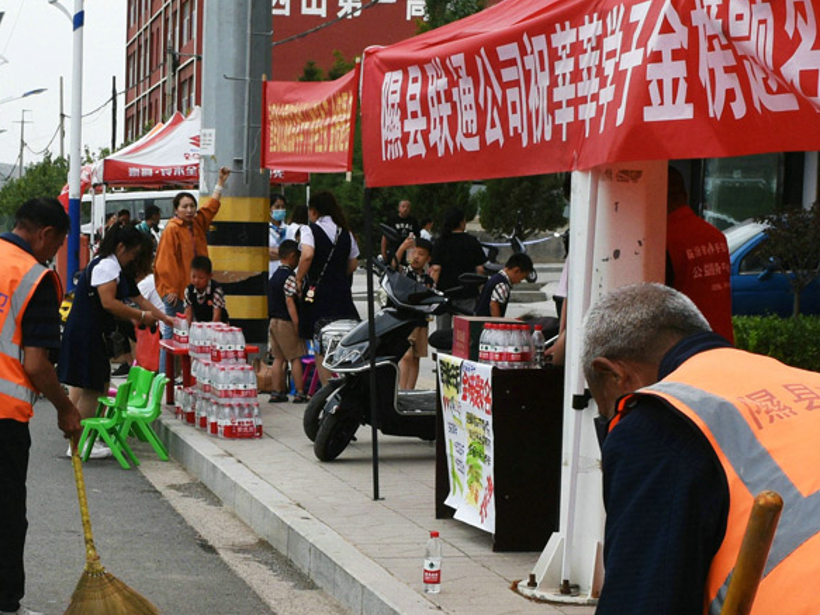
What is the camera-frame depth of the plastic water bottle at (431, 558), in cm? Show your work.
Edges: (432, 530), (431, 593)
Actual span across the line of sight ≈ 27.7 cm
Span in the image = sqrt((432 - 431)^2 + (593 - 530)^2) = 63 px
Focal length ≈ 1570 px
Distance = focal length * actual span / span in the image = 1570 * 27.7 / 63 = 690.3 cm
